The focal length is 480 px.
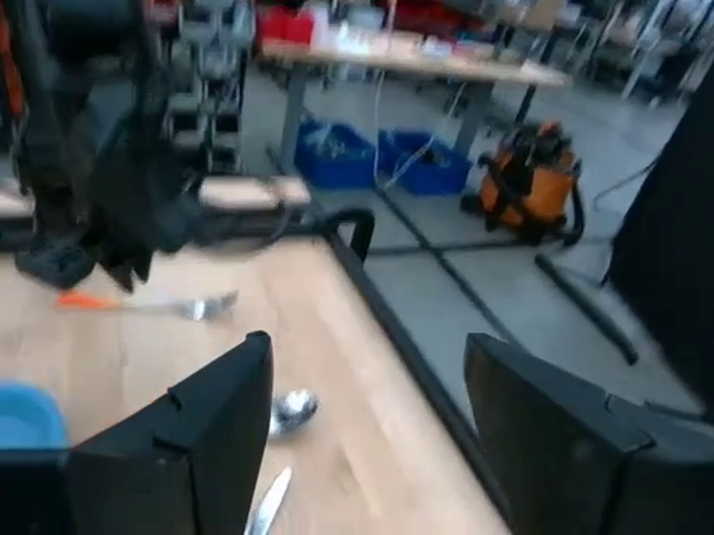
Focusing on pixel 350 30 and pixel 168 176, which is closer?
pixel 168 176

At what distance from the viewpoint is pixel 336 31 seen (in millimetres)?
2465

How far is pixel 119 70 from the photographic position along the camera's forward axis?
29.5 centimetres

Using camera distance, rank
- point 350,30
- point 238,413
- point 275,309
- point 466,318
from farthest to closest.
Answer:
point 350,30 > point 466,318 > point 275,309 > point 238,413

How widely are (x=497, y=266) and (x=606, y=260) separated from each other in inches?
29.19

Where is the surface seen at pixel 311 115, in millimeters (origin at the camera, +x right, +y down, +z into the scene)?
(-330, -1086, 3402)

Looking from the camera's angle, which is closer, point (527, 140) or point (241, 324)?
point (241, 324)

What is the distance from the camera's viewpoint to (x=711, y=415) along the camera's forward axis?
1.87 metres

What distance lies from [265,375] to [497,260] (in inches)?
97.91

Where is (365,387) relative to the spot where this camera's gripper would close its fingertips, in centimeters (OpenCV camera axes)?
(0.6, 10.9, 40.5)

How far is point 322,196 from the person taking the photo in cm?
262.2

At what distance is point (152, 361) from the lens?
18.70 inches

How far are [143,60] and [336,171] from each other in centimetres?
240.2

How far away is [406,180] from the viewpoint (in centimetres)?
290.1

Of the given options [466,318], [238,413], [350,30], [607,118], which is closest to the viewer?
[238,413]

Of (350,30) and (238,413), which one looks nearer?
(238,413)

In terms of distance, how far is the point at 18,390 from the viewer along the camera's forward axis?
39.0 centimetres

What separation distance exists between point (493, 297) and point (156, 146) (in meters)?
2.04

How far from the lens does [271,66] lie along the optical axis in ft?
13.73

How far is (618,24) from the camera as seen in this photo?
526.4cm

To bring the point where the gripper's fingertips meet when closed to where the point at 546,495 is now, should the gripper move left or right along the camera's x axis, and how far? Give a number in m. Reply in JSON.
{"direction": "right", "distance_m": 0.027}

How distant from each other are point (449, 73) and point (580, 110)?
3521 mm

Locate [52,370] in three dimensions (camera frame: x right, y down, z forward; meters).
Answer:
(-0.294, 0.100, 0.438)

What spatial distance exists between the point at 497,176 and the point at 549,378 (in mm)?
2668

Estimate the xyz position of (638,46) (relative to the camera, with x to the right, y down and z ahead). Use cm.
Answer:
(301.4, -237.4, 535.5)

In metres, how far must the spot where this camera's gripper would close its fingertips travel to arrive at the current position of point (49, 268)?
0.32

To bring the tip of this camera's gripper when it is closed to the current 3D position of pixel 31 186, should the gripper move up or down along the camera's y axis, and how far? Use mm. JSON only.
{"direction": "up", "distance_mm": 112}
